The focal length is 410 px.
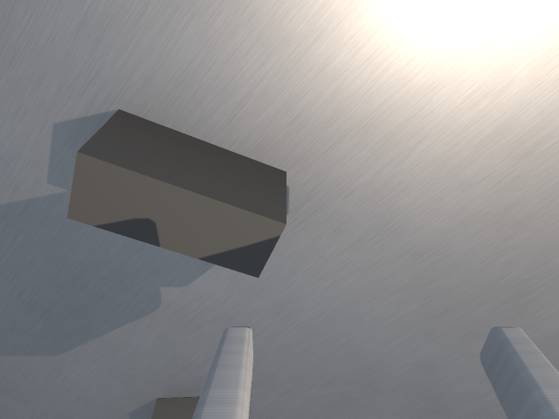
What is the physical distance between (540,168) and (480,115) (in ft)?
0.148

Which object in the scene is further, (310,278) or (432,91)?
(310,278)

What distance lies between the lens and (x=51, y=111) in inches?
7.45

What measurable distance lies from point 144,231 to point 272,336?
0.139 metres

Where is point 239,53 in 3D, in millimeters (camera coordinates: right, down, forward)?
(-17, -66, 174)

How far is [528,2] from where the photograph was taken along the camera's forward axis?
0.529 ft

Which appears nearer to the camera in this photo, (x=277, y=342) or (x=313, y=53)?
(x=313, y=53)

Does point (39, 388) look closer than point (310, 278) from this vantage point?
No

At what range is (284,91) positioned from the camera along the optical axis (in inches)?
7.18

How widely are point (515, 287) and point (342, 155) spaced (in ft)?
0.464

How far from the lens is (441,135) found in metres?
0.193

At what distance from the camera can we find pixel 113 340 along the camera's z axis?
279 mm

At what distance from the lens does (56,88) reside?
0.183 m

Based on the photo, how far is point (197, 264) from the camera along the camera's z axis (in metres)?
0.240

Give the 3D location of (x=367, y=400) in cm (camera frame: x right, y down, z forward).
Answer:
(6.7, 14.7, 31.4)

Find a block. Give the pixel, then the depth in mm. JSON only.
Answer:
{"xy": [179, 194], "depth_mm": 160}

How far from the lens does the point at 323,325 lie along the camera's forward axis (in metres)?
0.267

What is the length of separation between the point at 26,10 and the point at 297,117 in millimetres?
120
